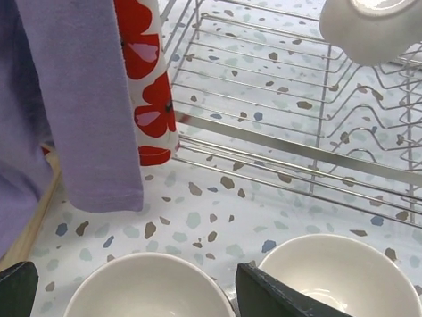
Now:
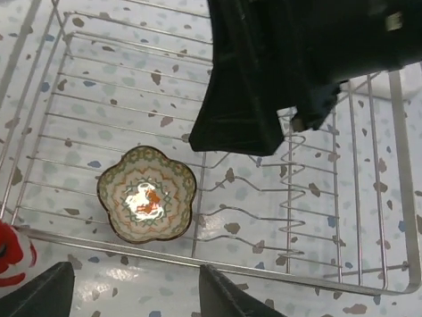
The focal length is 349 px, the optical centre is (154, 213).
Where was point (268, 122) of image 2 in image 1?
moved
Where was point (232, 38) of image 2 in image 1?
moved
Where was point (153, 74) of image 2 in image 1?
[270, 55]
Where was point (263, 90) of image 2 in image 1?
out of view
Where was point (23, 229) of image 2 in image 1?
hidden
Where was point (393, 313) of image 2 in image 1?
out of view
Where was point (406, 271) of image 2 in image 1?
out of view
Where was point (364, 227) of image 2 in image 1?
out of view
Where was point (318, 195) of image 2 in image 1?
out of view
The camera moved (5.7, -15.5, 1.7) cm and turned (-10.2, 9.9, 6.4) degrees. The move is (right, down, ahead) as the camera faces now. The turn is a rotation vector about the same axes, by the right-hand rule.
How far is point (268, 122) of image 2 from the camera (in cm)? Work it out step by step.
Match in image 1: it moved, so can't triangulate
Depth by eye ≈ 20.8 cm
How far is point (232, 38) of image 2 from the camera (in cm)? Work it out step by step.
Match in image 1: it moved, so can't triangulate
Depth by eye ≈ 18.5 cm
